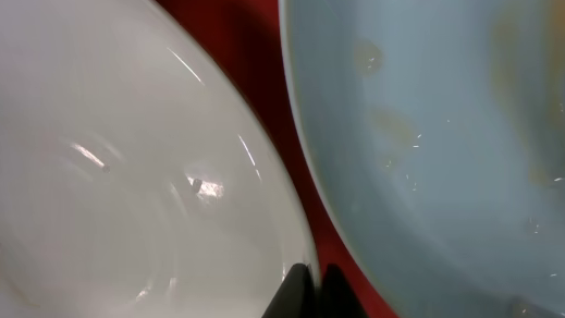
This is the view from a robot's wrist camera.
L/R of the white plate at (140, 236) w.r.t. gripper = left
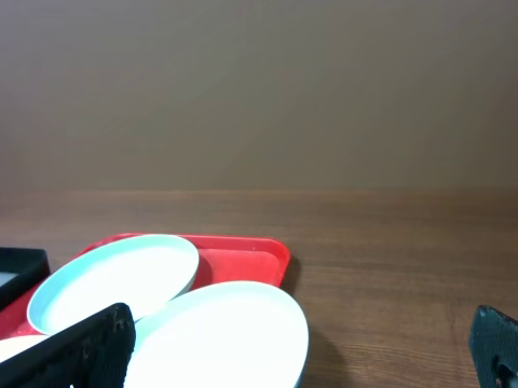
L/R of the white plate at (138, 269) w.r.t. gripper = left
